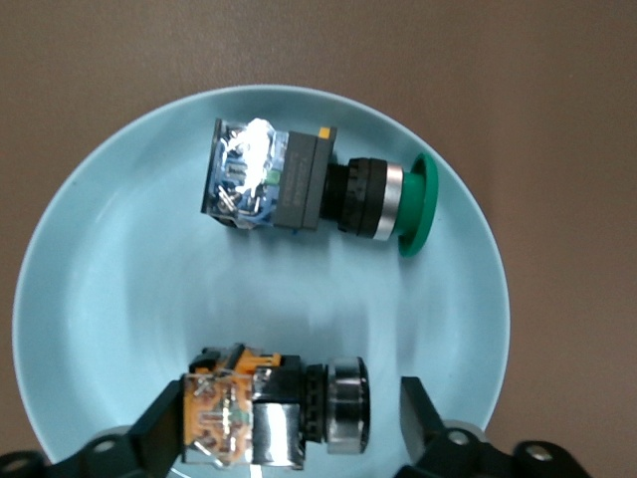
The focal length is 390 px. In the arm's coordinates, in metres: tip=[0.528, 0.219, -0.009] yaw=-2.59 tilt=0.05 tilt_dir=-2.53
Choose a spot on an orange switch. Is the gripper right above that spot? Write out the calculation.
Orange switch: pixel (269, 414)
Where the gripper would land: (297, 389)
Error right in the picture ≈ -0.009 m
Error up in the picture ≈ 0.007 m, ignoring height (the point only appears below the landing spot because of the viewpoint)
Picture right, in the arm's axes = (cos(yaw), sin(yaw)) = (cos(-2.59), sin(-2.59)) = (-0.852, -0.524)
Picture up, in the arm's axes = (-sin(yaw), cos(yaw)) = (0.524, -0.852)
Move = error right × picture right + error up × picture up = -0.009 × (-0.852, -0.524) + 0.007 × (0.524, -0.852) = (0.011, -0.001) m
New position = tip + move = (0.528, 0.219) + (0.011, -0.001) = (0.539, 0.218) m
Length of the move = √(0.011² + (-0.001)²) = 0.011 m
Lined up (within 0.02 m)? 0.011 < 0.02, so yes
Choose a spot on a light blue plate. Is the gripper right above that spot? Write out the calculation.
Light blue plate: pixel (119, 280)
Where the gripper would land: (297, 389)
Error right in the picture ≈ -0.069 m
Error up in the picture ≈ 0.050 m
Picture right, in the arm's axes = (cos(yaw), sin(yaw)) = (cos(-2.59), sin(-2.59)) = (-0.852, -0.524)
Picture up, in the arm's axes = (-sin(yaw), cos(yaw)) = (0.524, -0.852)
Move = error right × picture right + error up × picture up = -0.069 × (-0.852, -0.524) + 0.050 × (0.524, -0.852) = (0.085, -0.006) m
New position = tip + move = (0.528, 0.219) + (0.085, -0.006) = (0.613, 0.213) m
Length of the move = √(0.085² + (-0.006)²) = 0.085 m
Lined up (within 0.02 m)? 0.085 ≥ 0.02, so no
